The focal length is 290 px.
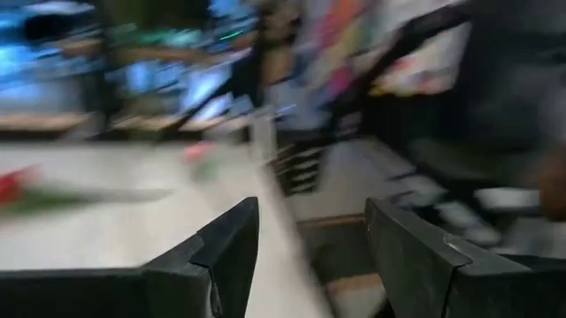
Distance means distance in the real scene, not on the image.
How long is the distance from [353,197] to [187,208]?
1752mm

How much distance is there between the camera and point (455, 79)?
1996 mm

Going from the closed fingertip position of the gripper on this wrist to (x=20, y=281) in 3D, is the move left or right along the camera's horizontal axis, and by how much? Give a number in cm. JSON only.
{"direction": "left", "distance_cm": 4.3}

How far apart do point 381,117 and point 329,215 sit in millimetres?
1294

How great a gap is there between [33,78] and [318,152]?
3802mm

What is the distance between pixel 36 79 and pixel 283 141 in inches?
146.31

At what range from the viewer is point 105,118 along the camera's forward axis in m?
0.661

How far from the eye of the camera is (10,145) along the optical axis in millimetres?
627

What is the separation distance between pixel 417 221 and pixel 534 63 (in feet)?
6.863

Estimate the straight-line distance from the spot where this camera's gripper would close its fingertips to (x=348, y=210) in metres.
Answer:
1.936

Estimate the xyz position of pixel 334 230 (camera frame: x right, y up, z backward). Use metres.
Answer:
(0.297, -0.423, -1.745)

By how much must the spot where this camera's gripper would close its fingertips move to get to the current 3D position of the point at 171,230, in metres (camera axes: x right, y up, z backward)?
(-0.200, -0.096, -0.362)

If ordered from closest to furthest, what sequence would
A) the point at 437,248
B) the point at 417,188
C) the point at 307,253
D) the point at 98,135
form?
the point at 437,248
the point at 307,253
the point at 98,135
the point at 417,188

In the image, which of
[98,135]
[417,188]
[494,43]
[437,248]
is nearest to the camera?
[437,248]

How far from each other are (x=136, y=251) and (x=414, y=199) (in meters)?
1.920

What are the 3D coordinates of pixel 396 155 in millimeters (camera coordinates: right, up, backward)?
(1013, 61, -2617)

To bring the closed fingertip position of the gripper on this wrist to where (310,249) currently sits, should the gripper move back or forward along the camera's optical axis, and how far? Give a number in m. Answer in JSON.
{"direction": "forward", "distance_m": 0.316}

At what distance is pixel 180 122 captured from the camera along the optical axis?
28.79 inches

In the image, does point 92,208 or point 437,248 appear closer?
point 437,248

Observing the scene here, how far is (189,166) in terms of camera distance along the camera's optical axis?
0.652 metres

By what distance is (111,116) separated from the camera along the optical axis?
0.661 meters

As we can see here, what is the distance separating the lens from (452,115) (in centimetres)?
203.6

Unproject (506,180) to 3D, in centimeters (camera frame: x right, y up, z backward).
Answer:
(109.0, -9.4, -140.2)

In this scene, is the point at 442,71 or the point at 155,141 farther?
the point at 442,71

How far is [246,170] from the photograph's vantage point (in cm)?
67.2

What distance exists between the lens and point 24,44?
120.22 inches

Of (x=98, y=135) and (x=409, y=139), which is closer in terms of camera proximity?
(x=98, y=135)
